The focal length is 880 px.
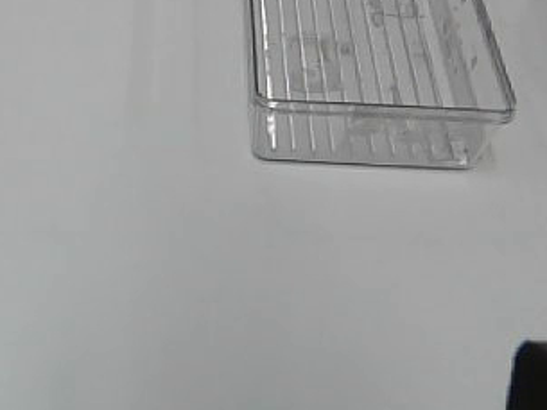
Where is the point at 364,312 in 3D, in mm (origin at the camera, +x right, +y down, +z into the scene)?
(43, 51, 430)

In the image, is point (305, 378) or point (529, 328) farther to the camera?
point (529, 328)

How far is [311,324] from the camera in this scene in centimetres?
42.1

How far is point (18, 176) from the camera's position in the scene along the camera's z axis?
449 mm

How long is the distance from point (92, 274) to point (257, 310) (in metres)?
0.08

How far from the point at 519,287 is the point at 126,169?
205 millimetres

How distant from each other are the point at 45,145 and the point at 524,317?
10.05 inches

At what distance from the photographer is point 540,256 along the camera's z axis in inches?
18.50

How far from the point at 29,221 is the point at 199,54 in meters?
0.16

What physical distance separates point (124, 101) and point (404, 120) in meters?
0.15

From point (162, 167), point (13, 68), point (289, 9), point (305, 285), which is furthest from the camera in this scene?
point (289, 9)

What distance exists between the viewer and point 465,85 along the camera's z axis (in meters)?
0.53

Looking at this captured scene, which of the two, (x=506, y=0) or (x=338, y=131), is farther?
(x=506, y=0)

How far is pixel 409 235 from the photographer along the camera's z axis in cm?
46.5

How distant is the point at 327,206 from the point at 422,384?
105 mm

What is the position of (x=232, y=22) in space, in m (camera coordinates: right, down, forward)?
(-0.026, -0.115, 0.552)

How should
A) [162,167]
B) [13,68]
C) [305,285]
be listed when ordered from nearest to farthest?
1. [305,285]
2. [162,167]
3. [13,68]

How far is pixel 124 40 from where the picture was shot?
0.53m

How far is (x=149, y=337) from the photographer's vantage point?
1.320ft

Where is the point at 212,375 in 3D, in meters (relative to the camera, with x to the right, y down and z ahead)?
(-0.027, 0.076, 0.395)

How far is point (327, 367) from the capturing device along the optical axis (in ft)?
1.34

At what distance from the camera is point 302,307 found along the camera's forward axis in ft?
1.40

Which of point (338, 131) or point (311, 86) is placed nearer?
point (338, 131)
